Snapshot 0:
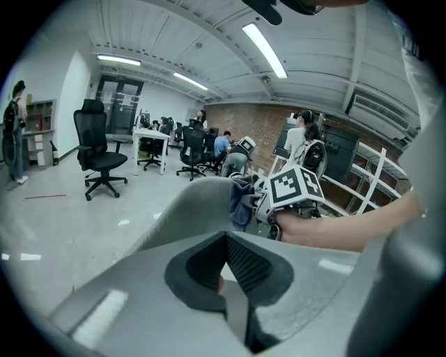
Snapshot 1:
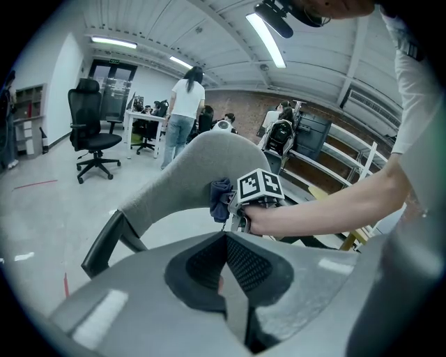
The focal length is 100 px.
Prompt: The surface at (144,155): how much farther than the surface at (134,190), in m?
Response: 0.77m

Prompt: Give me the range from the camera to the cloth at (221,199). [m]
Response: 0.34m

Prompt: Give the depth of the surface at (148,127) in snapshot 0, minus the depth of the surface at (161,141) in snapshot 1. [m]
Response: -0.73m

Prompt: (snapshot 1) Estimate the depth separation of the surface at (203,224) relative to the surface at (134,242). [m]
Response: 0.74m

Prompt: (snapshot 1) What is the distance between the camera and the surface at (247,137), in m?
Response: 3.08m

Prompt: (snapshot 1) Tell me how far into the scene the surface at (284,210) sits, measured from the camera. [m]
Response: 0.19m

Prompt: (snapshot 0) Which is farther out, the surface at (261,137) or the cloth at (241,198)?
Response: The surface at (261,137)

